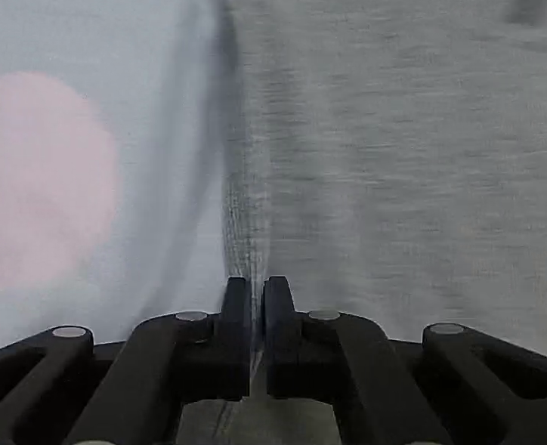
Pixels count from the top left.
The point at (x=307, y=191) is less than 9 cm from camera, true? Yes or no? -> no
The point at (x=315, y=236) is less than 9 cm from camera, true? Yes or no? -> no
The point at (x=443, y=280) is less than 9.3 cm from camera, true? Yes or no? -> no
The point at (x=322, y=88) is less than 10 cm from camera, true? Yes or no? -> no
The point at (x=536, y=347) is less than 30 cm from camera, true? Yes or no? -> yes
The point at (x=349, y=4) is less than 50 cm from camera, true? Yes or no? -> yes
